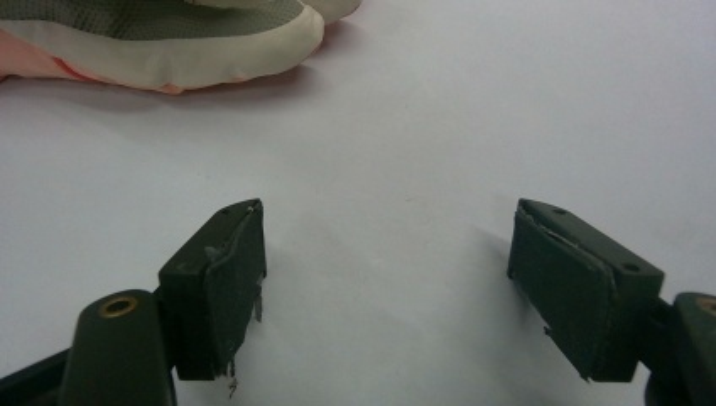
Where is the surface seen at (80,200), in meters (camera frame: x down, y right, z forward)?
(-0.001, -0.090, 0.119)

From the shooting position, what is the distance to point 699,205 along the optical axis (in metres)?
0.120

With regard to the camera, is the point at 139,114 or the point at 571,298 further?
the point at 139,114

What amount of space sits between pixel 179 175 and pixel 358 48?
89 millimetres

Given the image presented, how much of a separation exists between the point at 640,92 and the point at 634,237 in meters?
0.073

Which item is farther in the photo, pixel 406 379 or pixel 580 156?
pixel 580 156

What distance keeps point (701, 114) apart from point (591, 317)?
13.0 centimetres

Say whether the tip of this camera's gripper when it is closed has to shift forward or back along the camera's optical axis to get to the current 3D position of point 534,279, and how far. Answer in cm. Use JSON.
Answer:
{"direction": "back", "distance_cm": 2.9}

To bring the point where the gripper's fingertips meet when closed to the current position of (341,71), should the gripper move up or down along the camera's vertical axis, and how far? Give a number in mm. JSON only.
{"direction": "up", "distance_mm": 62}

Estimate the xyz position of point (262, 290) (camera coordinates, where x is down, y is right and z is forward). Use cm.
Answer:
(2.3, -2.5, 9.7)

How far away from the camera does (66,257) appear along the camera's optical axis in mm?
105

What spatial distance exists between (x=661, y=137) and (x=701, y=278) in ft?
0.178

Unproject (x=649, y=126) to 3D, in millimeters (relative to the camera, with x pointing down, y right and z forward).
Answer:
(-29, 110, 136)

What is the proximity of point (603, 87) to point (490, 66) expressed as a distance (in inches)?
1.77

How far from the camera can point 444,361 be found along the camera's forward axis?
0.316ft

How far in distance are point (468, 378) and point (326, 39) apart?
0.139m

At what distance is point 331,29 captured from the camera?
16.2 cm

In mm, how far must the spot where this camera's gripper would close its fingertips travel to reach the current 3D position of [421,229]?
12

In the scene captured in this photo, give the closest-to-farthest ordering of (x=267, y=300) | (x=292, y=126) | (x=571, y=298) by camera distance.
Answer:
1. (x=571, y=298)
2. (x=267, y=300)
3. (x=292, y=126)

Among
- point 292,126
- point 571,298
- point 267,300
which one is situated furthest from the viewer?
point 292,126

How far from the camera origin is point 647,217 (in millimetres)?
117

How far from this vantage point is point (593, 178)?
0.408 feet

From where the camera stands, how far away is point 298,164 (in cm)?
12.6

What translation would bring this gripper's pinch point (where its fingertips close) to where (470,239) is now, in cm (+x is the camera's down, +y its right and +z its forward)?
(0.3, 2.6, 0.0)

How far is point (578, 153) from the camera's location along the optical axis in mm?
130

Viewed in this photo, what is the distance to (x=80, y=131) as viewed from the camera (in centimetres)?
13.3
